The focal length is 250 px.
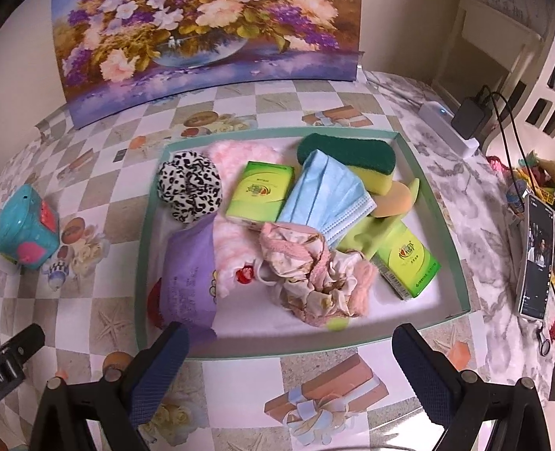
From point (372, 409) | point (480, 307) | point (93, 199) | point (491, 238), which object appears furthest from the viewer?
point (93, 199)

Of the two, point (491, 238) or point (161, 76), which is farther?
point (161, 76)

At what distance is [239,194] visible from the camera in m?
0.21

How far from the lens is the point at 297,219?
0.643ft

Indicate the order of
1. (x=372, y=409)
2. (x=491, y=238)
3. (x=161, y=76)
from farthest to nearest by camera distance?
(x=161, y=76) > (x=491, y=238) > (x=372, y=409)

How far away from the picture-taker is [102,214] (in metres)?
0.25

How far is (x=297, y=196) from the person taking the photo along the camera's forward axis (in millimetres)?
199

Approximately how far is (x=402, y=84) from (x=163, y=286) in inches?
21.59

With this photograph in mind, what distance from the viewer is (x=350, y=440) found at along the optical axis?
136mm

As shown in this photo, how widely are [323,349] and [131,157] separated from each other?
0.34 metres

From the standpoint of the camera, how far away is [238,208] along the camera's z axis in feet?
0.68

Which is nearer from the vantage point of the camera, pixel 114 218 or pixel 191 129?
pixel 114 218

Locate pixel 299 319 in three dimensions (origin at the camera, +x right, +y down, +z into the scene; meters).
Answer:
(0.018, 0.078, 0.191)

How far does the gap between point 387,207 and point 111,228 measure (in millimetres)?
303

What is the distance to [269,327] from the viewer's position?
188mm

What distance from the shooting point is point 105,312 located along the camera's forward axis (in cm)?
19.3

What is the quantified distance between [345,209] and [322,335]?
0.11m

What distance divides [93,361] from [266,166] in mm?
266

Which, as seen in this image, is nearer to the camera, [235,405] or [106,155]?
[235,405]

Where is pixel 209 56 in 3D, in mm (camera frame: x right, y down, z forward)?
(-121, -298, 339)

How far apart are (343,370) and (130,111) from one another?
521mm

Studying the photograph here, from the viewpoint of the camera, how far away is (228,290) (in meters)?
0.18

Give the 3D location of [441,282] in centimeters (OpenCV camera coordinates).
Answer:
(16.4, 5.3, 19.9)
